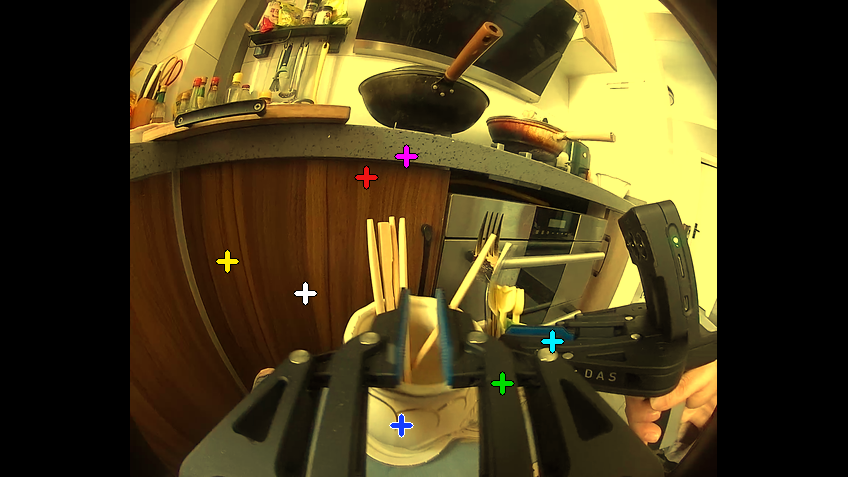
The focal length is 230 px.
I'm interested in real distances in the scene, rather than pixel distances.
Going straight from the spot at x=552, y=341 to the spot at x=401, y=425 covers 11.2 cm.
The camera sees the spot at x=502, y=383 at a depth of 5.8 cm.
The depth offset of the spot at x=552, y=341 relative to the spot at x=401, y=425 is 3.0 cm.
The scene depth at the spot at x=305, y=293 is 33.3 cm.
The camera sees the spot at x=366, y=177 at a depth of 30.3 cm.
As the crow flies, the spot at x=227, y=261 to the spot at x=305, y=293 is 15.1 cm.
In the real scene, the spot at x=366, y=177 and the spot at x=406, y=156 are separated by 6.5 cm, point to point.
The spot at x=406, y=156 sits 28.3 cm from the camera.
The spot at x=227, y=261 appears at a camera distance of 26.9 cm.
